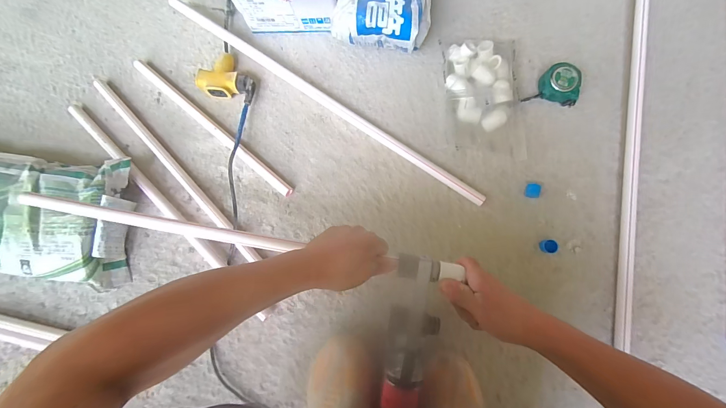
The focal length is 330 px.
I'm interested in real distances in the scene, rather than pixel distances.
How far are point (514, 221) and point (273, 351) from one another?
1.595ft

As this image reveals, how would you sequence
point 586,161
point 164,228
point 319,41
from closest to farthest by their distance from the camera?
point 164,228 < point 586,161 < point 319,41

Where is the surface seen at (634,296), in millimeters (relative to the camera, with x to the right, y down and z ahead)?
(437, 150, 527)

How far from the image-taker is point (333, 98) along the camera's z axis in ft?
2.140

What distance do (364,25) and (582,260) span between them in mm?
538

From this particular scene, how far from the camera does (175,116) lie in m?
0.684

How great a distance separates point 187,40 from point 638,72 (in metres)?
0.882

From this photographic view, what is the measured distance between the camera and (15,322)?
623 mm

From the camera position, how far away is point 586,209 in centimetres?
56.3

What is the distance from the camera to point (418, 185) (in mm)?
607

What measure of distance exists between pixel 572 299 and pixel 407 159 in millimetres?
366

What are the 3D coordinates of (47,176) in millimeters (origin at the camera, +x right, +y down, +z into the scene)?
(-572, -50, 594)

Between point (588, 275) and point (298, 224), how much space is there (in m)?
0.510

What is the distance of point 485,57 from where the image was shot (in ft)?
1.985

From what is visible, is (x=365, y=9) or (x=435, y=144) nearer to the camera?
(x=365, y=9)

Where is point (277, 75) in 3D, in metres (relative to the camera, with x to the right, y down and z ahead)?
(-0.176, -0.264, 0.671)

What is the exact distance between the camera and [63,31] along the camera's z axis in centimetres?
73.8

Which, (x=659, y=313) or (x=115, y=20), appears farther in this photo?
(x=115, y=20)

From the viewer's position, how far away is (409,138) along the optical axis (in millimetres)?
622

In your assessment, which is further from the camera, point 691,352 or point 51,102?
point 51,102

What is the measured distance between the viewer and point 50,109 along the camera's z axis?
71.0 cm

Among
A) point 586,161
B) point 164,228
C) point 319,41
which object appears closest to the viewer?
point 164,228

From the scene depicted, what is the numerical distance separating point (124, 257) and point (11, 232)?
180 millimetres
